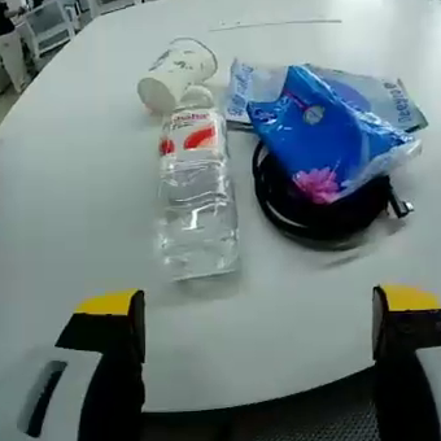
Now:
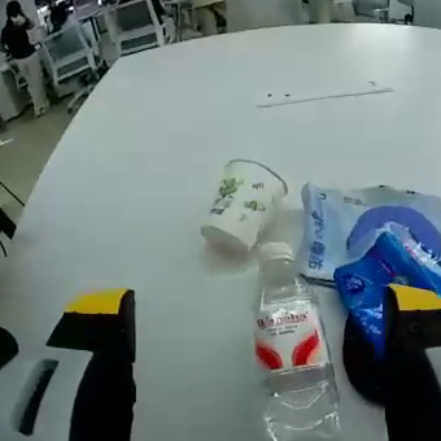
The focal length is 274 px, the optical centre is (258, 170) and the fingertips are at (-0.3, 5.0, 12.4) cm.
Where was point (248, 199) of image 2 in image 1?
[177, 59]
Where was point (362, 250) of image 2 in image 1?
[277, 94]
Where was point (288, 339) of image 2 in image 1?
[185, 129]
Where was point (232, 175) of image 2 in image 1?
[169, 48]
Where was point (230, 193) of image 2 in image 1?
[164, 57]
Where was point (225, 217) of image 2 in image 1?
[156, 71]
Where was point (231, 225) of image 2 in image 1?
[160, 75]
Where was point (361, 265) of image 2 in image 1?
[276, 104]
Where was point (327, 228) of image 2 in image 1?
[250, 89]
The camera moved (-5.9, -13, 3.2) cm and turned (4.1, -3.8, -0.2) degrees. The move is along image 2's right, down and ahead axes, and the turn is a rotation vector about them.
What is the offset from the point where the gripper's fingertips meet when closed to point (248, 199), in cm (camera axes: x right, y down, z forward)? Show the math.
In image 1: (177, 59)
Lens distortion: too large to triangulate
Depth by eye ≈ 25.9 cm
Right of the camera = (x - centre x) · depth / focal length = (248 - 258) · 25.9 / 274 = -0.9 cm
Down from the camera = (y - centre y) · depth / focal length = (199 - 170) · 25.9 / 274 = 2.7 cm
Offset = (right, down, depth) - fingertips = (-0.9, 2.7, 25.9) - (-0.3, 5.0, 12.4) = (-0.6, -2.3, 13.5) cm
Between the fingers? no
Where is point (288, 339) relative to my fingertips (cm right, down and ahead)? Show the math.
In image 1: (185, 129)
Lens distortion: too large to triangulate
Depth by eye ≈ 16.1 cm
Right of the camera ≈ 2.0 cm
Down from the camera ≈ 11.5 cm
Offset = (right, down, depth) - fingertips = (2.0, 11.5, 16.1) - (-0.3, 5.0, 12.4) = (2.3, 6.5, 3.7) cm
Between the fingers? no
